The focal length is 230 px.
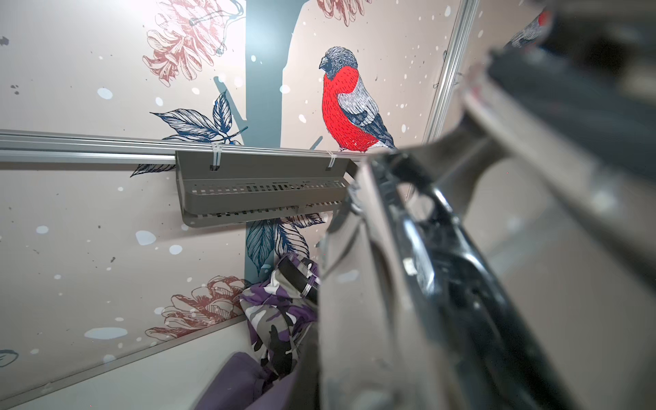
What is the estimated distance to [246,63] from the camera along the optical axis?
1.544ft

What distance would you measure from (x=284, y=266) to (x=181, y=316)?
26.9 cm

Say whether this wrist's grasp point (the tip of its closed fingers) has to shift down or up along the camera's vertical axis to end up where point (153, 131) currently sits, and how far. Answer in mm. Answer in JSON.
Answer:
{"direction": "up", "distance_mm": 168}

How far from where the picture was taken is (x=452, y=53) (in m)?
0.764

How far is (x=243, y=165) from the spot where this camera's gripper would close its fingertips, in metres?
0.433

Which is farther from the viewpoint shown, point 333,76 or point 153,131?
point 333,76

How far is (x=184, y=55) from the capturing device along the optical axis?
1.341 feet

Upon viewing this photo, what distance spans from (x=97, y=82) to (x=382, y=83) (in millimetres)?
633

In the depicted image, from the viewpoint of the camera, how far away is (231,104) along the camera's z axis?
0.479 m

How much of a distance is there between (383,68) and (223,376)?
81.3 centimetres

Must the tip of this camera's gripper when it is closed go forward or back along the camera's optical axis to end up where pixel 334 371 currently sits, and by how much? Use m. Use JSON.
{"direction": "back", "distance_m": 0.023}

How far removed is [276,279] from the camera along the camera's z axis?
576mm

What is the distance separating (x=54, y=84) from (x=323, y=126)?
48.3cm

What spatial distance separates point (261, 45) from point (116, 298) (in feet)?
1.859

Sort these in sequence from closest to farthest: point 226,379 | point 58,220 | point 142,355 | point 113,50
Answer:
1. point 113,50
2. point 58,220
3. point 226,379
4. point 142,355

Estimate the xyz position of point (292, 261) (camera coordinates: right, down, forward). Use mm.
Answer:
(-86, 144, 581)

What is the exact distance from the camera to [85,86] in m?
0.351

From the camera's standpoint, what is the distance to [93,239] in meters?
0.417

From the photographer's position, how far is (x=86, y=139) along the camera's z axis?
0.346m

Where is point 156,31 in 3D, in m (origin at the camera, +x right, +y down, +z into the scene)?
(-0.279, -0.261, 0.378)

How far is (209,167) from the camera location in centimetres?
44.0

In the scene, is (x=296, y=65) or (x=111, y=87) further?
(x=296, y=65)

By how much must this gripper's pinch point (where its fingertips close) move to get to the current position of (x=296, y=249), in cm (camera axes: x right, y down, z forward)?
(-9.2, 9.0, 61.7)

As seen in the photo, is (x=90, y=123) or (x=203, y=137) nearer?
(x=90, y=123)

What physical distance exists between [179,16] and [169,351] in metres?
0.622

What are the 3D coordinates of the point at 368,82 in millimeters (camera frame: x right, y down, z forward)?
(121, -316, 657)

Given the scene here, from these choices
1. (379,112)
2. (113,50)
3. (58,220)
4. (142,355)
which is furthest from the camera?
(379,112)
